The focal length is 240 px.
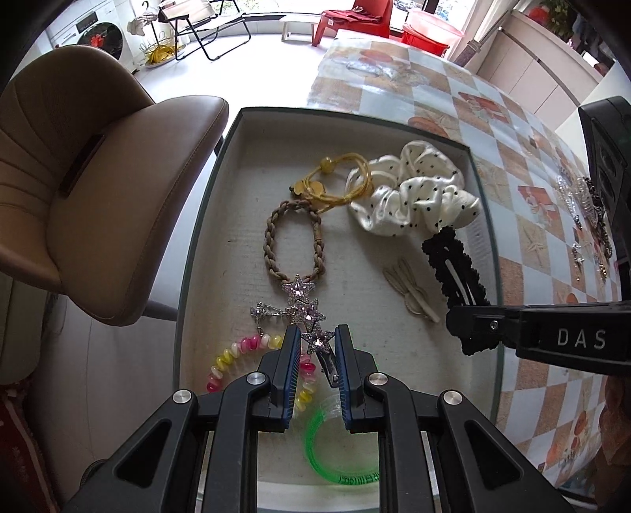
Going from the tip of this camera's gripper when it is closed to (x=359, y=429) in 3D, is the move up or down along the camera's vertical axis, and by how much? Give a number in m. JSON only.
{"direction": "down", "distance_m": 0.018}

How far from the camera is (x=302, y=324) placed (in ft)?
0.478

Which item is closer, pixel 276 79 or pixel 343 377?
pixel 343 377

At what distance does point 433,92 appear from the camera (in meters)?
0.248

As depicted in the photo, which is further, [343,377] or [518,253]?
[518,253]

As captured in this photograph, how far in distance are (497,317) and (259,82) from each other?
4.719 ft

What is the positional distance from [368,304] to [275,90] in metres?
1.283

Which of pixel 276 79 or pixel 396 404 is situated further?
pixel 276 79

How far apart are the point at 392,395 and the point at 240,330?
0.358 feet

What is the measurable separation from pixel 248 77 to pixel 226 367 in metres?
1.484

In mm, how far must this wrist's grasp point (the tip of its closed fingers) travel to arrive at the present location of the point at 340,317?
31

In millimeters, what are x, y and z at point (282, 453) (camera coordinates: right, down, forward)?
(-25, 125, 130)

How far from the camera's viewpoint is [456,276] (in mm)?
134

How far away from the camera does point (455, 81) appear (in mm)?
266

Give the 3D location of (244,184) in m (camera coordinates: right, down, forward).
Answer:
(-0.059, -0.068, 0.179)

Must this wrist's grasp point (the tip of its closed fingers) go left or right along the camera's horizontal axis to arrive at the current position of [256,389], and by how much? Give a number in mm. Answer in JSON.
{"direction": "left", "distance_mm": 21}

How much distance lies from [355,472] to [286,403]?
4.74 inches

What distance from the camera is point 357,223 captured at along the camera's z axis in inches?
6.91

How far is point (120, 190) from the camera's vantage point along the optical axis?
30.2 cm

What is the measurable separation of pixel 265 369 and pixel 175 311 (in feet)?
1.590

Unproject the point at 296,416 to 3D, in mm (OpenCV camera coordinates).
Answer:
(-14, 93, 134)

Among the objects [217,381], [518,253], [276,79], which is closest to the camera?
[217,381]

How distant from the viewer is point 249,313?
153 millimetres

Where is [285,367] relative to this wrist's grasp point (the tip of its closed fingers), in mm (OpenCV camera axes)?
(-12, 2, -45)

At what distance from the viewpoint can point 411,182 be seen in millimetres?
146

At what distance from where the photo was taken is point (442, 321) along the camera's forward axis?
0.532 ft

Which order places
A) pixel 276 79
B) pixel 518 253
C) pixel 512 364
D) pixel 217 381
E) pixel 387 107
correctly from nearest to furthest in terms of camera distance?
pixel 217 381 < pixel 512 364 < pixel 518 253 < pixel 387 107 < pixel 276 79
